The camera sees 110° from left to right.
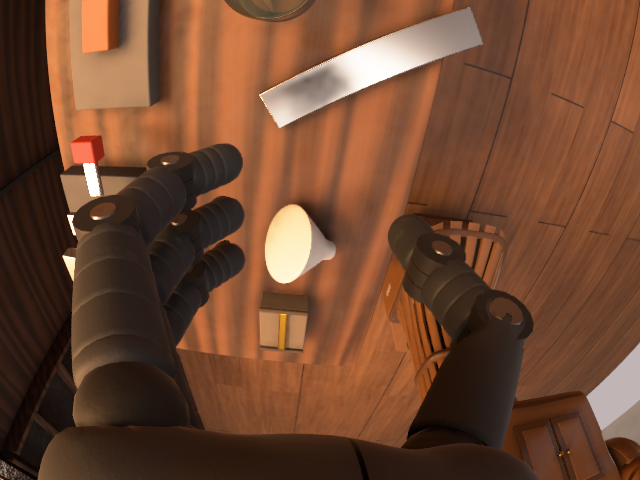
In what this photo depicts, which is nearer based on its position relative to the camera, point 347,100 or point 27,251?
point 347,100

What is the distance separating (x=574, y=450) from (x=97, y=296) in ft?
2.443

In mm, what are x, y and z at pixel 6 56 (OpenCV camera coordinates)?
(-882, -516, 528)

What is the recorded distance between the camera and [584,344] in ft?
5.885

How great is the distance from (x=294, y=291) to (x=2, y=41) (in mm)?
1046

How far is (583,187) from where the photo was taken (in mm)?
1089

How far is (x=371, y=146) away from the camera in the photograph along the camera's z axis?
302 millimetres

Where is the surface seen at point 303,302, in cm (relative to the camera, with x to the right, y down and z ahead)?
(-2.0, 7.7, 40.4)

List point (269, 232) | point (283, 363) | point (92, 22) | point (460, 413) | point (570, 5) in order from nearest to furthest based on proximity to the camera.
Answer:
point (460, 413) < point (92, 22) < point (269, 232) < point (570, 5) < point (283, 363)

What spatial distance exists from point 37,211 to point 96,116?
2.944ft

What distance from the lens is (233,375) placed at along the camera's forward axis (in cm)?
184.0

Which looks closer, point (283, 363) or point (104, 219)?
point (104, 219)

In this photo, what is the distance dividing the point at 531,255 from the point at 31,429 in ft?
6.974

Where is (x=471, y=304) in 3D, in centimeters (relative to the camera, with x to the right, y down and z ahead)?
(4.6, 2.0, 9.3)

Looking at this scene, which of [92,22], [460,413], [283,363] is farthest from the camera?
[283,363]

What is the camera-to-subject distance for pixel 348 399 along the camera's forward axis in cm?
200.5

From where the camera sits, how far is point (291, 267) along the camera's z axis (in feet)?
1.015

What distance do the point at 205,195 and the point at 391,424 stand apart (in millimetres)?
2559

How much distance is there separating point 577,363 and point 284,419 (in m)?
2.348

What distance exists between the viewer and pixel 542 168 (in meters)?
1.053

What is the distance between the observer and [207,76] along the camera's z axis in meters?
0.260

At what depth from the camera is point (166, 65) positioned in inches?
9.90

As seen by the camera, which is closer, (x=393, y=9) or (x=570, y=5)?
(x=393, y=9)
